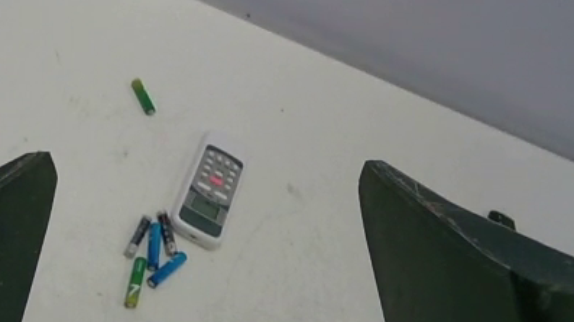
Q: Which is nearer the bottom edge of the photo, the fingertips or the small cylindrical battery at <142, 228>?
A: The small cylindrical battery at <142, 228>
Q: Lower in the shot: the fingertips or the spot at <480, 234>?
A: The spot at <480, 234>
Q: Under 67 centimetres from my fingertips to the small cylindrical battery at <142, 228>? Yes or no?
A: Yes
